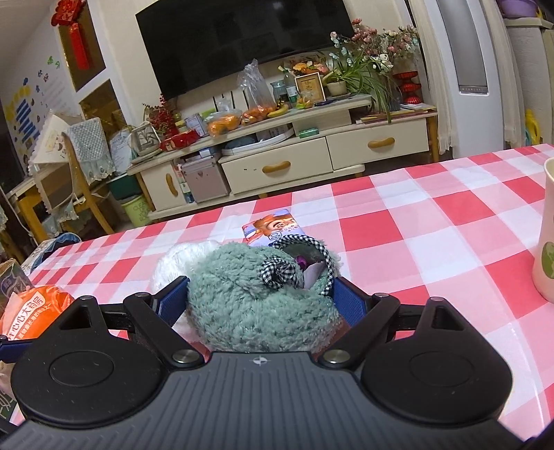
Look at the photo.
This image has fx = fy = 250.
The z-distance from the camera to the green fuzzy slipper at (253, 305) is 11.4 cm.
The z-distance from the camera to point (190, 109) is 142.8 cm.
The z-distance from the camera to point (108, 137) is 160.3 cm.
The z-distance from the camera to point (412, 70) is 107.2 cm.
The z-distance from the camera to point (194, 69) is 127.1 cm.
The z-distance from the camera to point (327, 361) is 5.6 cm.
